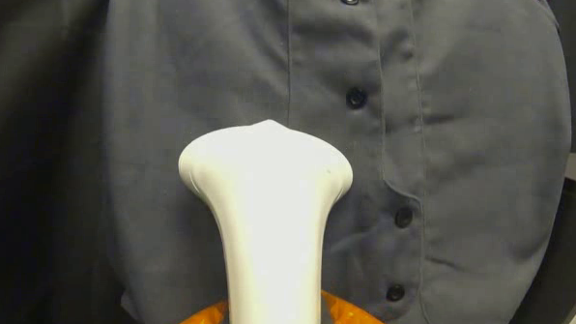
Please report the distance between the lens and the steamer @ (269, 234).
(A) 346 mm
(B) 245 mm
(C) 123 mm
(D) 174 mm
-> (C)
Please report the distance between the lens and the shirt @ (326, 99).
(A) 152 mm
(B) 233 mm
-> (B)
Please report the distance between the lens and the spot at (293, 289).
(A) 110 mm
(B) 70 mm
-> (A)
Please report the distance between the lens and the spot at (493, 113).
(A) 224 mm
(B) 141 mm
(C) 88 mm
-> (A)
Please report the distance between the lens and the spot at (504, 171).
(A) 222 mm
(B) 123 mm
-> (A)
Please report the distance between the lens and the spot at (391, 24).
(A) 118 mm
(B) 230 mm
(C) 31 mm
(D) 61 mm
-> (B)
